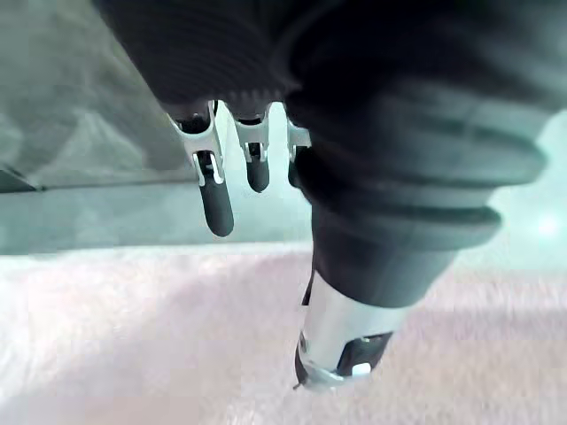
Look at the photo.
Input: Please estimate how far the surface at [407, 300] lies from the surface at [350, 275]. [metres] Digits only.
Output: 0.017
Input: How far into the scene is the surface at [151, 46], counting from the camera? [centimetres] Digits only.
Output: 6.3
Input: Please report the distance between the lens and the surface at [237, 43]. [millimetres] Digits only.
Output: 59
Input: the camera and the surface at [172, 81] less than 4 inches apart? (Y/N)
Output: Y
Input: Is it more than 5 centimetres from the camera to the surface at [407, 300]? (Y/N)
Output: Y
